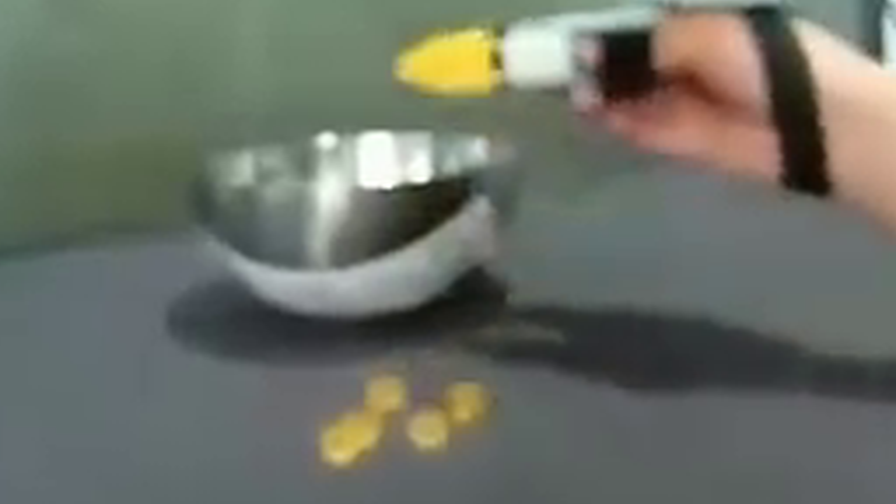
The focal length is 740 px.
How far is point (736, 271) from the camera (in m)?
0.467
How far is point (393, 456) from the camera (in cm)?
27.1
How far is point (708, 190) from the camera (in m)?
0.733
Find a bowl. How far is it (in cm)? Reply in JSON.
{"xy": [334, 222], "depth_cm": 35.1}
